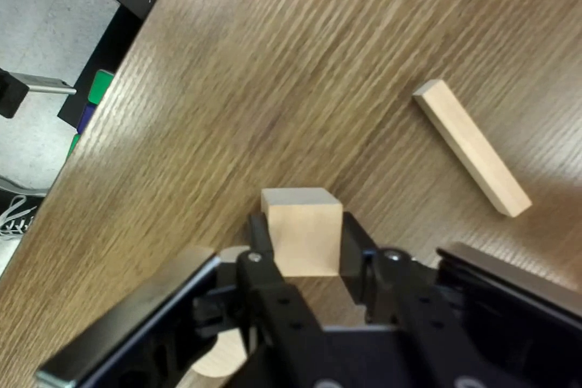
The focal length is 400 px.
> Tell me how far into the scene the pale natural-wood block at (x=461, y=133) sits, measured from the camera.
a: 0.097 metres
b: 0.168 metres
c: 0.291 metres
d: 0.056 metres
b
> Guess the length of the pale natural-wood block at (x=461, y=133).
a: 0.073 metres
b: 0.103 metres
a
